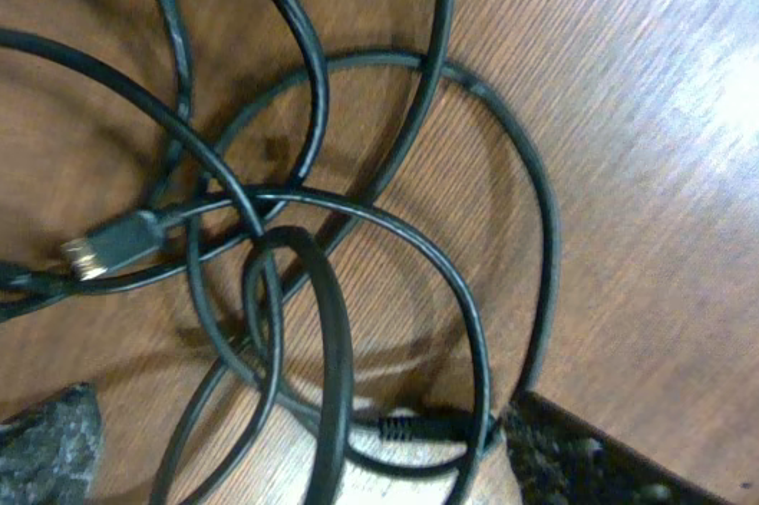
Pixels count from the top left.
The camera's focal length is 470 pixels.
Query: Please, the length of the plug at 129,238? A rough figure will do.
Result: 0.03 metres end to end.
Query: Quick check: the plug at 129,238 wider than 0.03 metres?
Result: No
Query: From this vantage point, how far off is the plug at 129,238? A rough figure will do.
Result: Depth: 0.14 metres.
